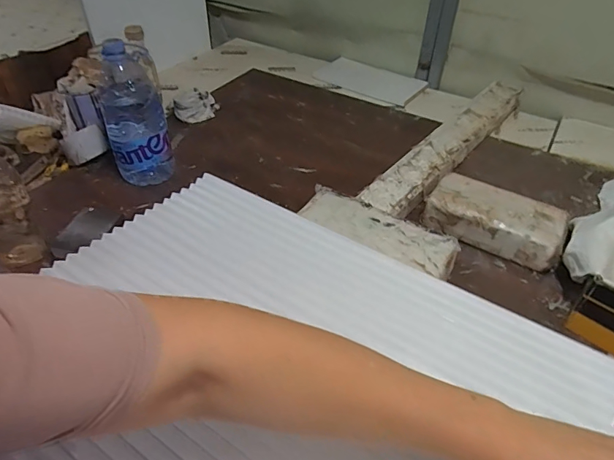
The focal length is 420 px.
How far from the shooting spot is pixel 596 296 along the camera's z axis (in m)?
0.537

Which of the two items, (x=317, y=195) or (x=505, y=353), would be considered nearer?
(x=505, y=353)

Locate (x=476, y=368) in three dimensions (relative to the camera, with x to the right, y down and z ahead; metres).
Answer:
(0.174, 0.142, 0.432)

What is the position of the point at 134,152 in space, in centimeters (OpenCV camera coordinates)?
(-32.5, -14.7, 79.7)

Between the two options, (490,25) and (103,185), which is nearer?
(103,185)

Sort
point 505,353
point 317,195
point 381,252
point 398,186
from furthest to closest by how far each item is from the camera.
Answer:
point 398,186 > point 317,195 > point 381,252 > point 505,353

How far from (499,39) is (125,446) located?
1198 mm

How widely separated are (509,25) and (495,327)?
36.72 inches

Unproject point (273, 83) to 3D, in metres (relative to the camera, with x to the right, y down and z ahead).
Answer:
(-0.098, -0.433, 1.248)

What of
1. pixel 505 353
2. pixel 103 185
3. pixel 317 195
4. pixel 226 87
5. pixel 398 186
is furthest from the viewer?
pixel 226 87

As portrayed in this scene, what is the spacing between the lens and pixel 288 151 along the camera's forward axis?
3.090ft

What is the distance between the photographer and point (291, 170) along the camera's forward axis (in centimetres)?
87.8

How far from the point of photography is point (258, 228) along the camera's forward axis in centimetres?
57.2

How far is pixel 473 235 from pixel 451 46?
69.9 cm

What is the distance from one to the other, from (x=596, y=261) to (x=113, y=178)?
860 millimetres

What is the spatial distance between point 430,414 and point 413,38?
1.171m

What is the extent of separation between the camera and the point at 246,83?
50.14 inches

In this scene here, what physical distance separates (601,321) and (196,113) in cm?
94.2

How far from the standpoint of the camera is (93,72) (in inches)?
40.92

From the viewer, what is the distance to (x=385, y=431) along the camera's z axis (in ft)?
0.901

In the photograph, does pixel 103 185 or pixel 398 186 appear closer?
pixel 398 186

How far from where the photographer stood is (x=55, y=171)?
3.062 feet

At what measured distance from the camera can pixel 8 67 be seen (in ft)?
3.505
